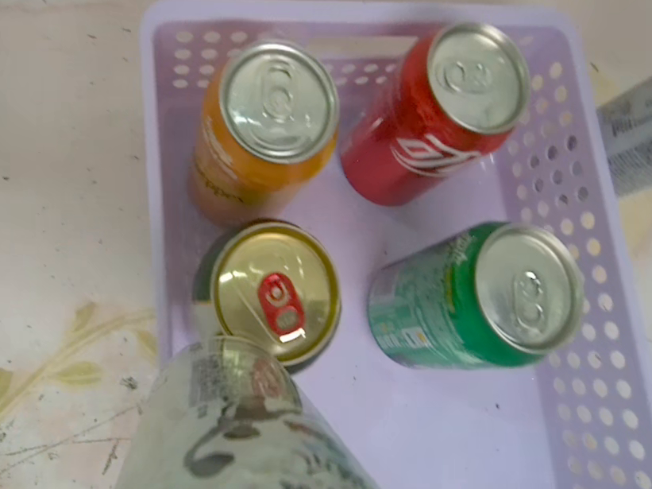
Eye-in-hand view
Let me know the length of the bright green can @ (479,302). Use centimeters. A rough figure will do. 11 centimetres
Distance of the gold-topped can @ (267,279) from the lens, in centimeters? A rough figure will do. 22 centimetres
